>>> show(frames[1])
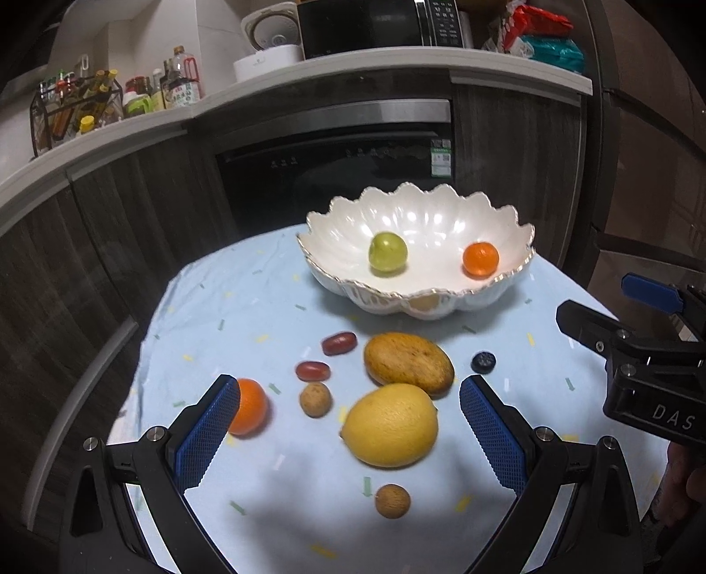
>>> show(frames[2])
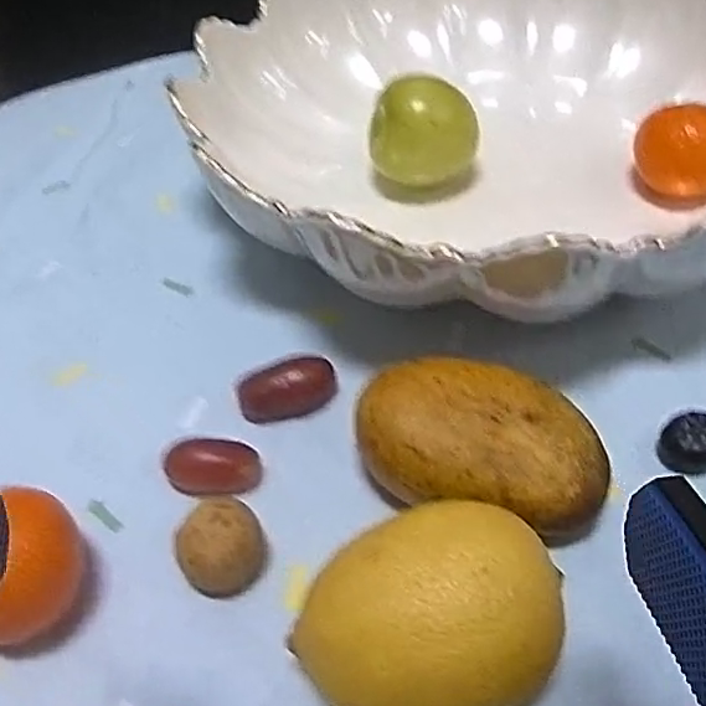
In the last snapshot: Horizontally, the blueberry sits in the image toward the right.
